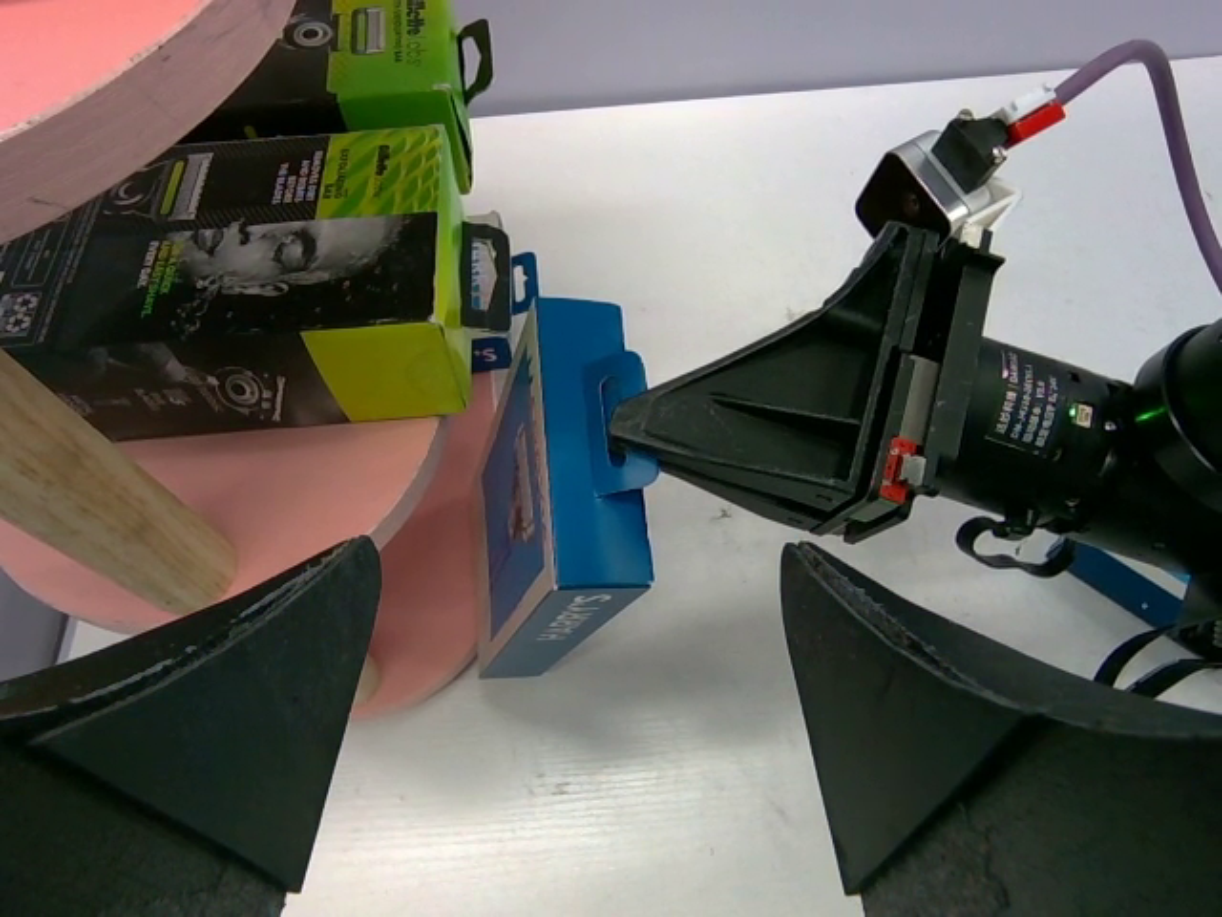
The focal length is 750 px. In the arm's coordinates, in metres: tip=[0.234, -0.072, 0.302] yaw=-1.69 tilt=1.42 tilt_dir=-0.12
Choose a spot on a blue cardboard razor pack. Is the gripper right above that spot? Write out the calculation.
Blue cardboard razor pack: pixel (566, 562)
Where the gripper would land: (610, 775)
Error right in the image ≈ -0.010 m
Error up in the image ≈ 0.032 m
Image right, in the arm's axes = (cos(yaw), sin(yaw)) = (cos(-1.69), sin(-1.69)) = (-0.119, -0.993)
Image up, in the arm's axes = (-sin(yaw), cos(yaw)) = (0.993, -0.119)
Move = error right × image right + error up × image up = -0.010 × (-0.119, -0.993) + 0.032 × (0.993, -0.119) = (0.033, 0.006) m
Goal = tip + move = (0.234, -0.072) + (0.033, 0.006) = (0.267, -0.066) m
Distance to move = √(0.033² + 0.006²) = 0.034 m
Lined up (within 0.02 m)? 0.034 ≥ 0.02, so no
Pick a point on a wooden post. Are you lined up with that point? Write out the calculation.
Wooden post: pixel (73, 491)
Where the gripper would land: (610, 775)
Error right in the image ≈ -0.125 m
Error up in the image ≈ 0.023 m
Image right, in the arm's axes = (cos(yaw), sin(yaw)) = (cos(-1.69), sin(-1.69)) = (-0.119, -0.993)
Image up, in the arm's axes = (-sin(yaw), cos(yaw)) = (0.993, -0.119)
Move = error right × image right + error up × image up = -0.125 × (-0.119, -0.993) + 0.023 × (0.993, -0.119) = (0.038, 0.121) m
Goal = tip + move = (0.234, -0.072) + (0.038, 0.121) = (0.272, 0.049) m
Distance to move = √(0.038² + 0.121²) = 0.127 m
Lined up (within 0.02 m)? 0.127 ≥ 0.02, so no
